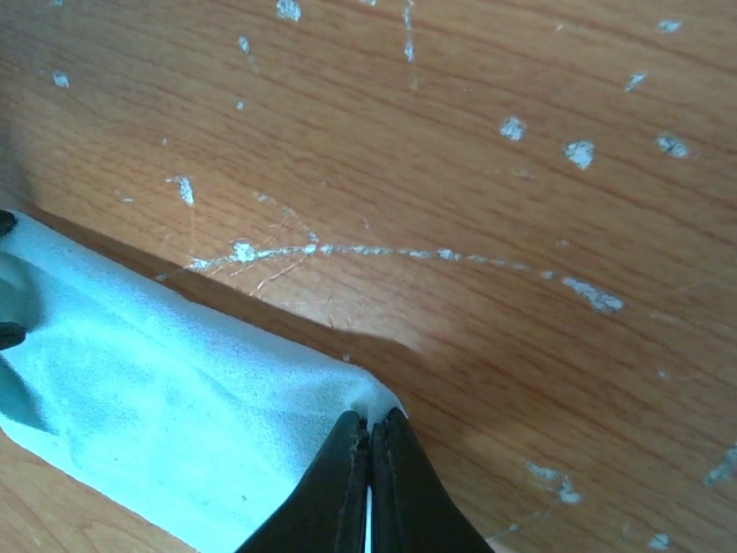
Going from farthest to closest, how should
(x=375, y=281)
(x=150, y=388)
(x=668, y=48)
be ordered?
(x=150, y=388) → (x=375, y=281) → (x=668, y=48)

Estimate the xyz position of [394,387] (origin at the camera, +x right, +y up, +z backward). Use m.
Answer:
(0.006, -0.024, -0.095)

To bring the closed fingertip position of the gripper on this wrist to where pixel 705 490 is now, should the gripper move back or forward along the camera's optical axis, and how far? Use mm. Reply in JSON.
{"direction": "back", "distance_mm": 18}

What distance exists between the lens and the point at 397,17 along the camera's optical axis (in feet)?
0.277

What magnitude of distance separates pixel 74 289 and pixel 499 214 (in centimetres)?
11.0

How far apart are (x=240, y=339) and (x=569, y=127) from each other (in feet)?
0.265

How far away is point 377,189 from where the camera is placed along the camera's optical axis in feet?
0.297

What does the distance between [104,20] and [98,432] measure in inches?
4.27

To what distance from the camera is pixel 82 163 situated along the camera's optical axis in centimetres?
11.7

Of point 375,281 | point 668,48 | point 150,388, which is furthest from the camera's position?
point 150,388

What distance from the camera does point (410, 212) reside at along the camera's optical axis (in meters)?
0.089

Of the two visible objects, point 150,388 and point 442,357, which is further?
point 150,388

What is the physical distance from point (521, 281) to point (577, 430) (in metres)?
0.030

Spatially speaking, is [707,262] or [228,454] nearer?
[707,262]

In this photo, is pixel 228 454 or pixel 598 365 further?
pixel 228 454

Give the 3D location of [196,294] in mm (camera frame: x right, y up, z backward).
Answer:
(-42, -5, -110)

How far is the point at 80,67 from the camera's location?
11.3cm

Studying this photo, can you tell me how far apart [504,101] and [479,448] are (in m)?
0.067

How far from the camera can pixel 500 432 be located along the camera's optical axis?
0.089m

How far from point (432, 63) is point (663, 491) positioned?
88 mm

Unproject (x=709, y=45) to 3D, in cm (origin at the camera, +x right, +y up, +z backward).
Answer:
(5.3, 3.5, -6.9)

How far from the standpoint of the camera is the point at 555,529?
88 millimetres

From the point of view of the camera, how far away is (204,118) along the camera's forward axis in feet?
0.335

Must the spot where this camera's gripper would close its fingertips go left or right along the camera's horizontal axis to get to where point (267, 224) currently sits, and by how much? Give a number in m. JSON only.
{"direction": "left", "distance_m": 0.024}

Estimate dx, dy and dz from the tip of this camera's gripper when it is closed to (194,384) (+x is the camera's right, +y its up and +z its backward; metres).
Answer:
(-0.045, 0.005, -0.017)

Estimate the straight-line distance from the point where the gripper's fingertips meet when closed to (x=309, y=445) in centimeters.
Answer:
1.9

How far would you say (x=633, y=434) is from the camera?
0.080 metres
